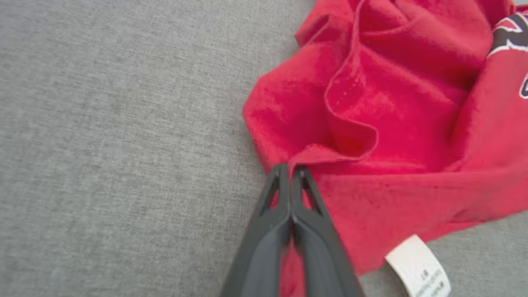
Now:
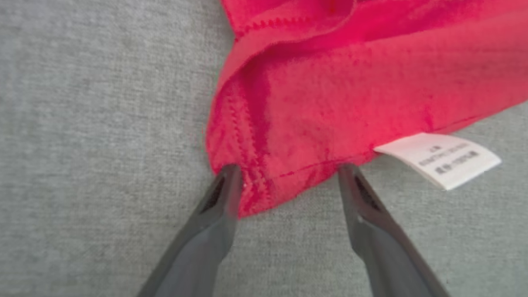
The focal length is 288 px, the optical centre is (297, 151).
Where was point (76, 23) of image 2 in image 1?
[142, 163]
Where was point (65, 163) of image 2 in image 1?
[117, 278]
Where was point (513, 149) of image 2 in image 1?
[499, 262]
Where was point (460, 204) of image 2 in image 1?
out of view
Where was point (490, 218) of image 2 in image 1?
out of view
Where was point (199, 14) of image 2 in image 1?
[234, 155]
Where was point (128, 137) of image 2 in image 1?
[170, 256]
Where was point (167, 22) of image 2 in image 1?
[209, 162]
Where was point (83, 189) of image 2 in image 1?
out of view
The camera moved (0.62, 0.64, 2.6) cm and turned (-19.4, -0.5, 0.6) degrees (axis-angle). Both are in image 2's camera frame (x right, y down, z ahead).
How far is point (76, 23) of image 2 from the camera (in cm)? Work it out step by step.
Same point in image 1: (142, 163)
Lens distortion: too large to triangulate
Depth by eye ≈ 8.7 cm
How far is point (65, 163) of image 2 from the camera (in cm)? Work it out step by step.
Same point in image 1: (117, 278)
Lens distortion: too large to triangulate
Depth by eye ≈ 8.2 cm
